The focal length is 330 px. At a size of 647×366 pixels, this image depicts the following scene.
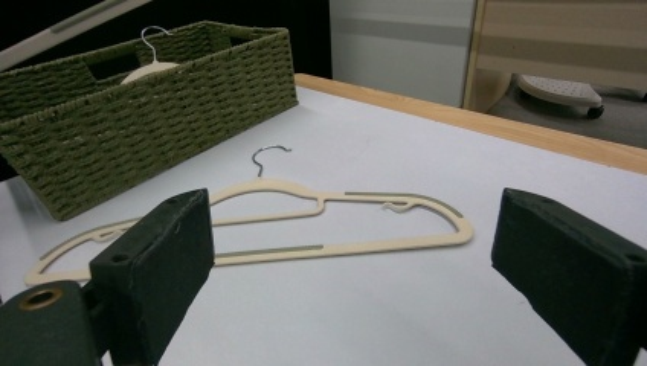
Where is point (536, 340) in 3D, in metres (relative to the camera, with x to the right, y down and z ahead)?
(0.141, 0.104, 0.217)

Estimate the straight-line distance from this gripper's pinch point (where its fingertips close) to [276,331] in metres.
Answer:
0.172

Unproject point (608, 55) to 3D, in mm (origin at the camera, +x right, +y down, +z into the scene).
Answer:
(956, -426, 1105)

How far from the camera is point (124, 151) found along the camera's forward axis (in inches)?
15.53

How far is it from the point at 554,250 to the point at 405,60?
160.5cm

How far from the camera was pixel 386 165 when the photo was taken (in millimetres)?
397

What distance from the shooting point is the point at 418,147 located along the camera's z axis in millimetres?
421

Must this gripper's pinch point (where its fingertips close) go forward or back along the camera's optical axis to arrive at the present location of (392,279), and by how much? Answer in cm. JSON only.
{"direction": "forward", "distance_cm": 15.6}

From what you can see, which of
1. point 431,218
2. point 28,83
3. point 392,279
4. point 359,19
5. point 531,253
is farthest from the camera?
point 359,19

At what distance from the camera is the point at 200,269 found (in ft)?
0.288

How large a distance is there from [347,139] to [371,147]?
0.041 metres

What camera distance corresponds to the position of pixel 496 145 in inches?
15.96

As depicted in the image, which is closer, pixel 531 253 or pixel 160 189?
pixel 531 253

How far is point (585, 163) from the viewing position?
0.359 metres

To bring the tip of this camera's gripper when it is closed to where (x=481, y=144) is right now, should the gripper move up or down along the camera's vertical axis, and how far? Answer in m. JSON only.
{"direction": "up", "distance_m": 0.055}

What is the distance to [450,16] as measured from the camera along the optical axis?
1.342 m

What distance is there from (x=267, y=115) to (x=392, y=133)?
201mm

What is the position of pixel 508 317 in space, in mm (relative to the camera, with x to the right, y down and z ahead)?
(131, 95, 231)

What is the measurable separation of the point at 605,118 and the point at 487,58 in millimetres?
720

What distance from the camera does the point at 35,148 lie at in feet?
1.100

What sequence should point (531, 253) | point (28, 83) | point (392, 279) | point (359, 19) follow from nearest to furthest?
point (531, 253)
point (392, 279)
point (28, 83)
point (359, 19)

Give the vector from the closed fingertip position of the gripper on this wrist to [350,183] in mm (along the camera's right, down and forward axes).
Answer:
(22, -5, 265)

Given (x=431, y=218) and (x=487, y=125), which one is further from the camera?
(x=487, y=125)

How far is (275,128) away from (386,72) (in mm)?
1251

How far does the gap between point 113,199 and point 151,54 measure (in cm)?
33.0

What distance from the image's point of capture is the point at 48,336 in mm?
49

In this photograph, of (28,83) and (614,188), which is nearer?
(614,188)
